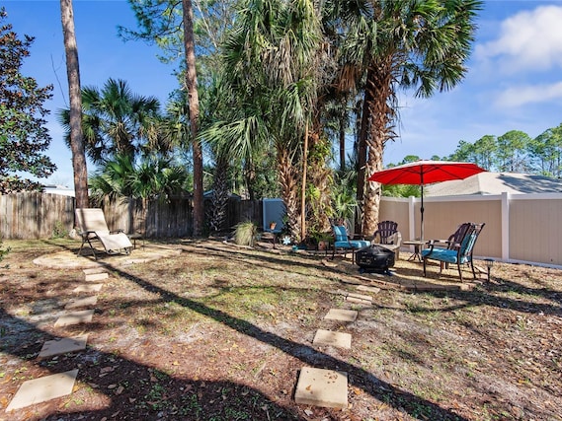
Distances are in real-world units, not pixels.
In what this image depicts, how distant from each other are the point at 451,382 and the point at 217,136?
6.75 m

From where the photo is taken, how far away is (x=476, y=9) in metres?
6.82

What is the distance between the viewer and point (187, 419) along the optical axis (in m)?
1.79

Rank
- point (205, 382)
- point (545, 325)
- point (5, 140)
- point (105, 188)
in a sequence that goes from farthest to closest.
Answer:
point (105, 188) > point (5, 140) > point (545, 325) > point (205, 382)

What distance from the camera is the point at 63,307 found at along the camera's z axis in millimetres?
3492

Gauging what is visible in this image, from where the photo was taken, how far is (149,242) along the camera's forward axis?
9.01 m

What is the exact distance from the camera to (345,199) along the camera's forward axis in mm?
8439

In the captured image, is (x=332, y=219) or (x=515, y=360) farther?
(x=332, y=219)

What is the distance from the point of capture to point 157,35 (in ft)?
43.6

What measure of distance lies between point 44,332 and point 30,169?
8.18 m

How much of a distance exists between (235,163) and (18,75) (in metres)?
6.35

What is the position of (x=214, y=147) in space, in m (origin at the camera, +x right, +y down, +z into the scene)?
(-1.73, -1.65, 8.07)

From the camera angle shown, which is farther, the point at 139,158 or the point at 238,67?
the point at 139,158

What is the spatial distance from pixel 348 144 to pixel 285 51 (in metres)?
6.70

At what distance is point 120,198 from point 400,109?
29.9ft

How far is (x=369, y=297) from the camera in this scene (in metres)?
4.06

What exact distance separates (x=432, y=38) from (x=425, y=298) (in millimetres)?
5488

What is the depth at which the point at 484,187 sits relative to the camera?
1101 centimetres

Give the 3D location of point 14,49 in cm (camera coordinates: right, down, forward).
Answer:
(-727, -439, 848)

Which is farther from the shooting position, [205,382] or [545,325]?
[545,325]

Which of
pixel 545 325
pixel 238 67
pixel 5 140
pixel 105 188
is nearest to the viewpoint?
pixel 545 325

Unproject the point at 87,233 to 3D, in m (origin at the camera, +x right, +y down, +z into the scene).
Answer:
(-3.79, 0.44, 6.07)

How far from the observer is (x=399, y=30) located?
653 centimetres
